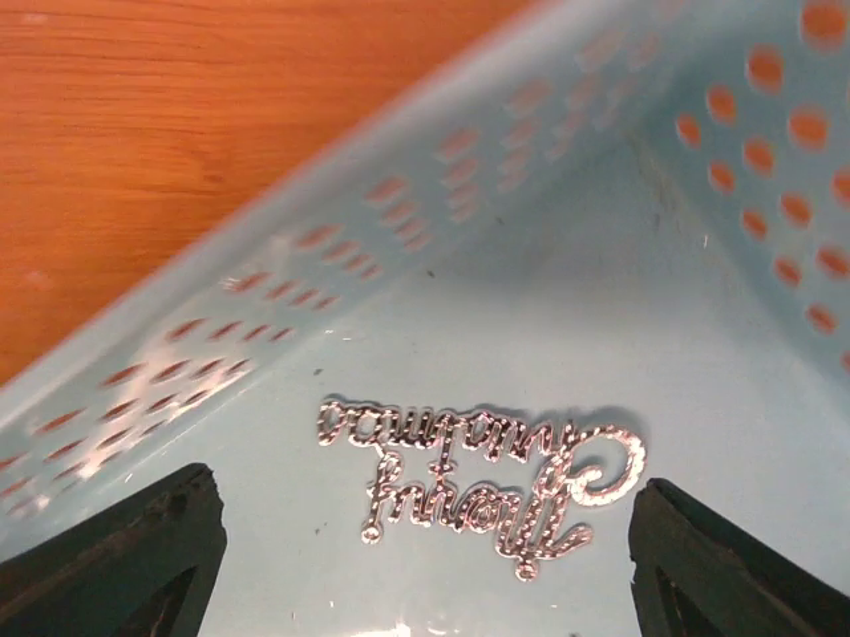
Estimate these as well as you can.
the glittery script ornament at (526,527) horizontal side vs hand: Right.
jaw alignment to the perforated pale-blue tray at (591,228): Right: 0.048 meters, up: 0.024 meters.
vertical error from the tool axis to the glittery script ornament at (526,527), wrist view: Down: 0.058 meters.
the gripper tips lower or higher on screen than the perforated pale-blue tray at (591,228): Lower.
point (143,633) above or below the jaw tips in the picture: Below.
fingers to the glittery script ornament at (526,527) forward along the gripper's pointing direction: 0.042 meters.
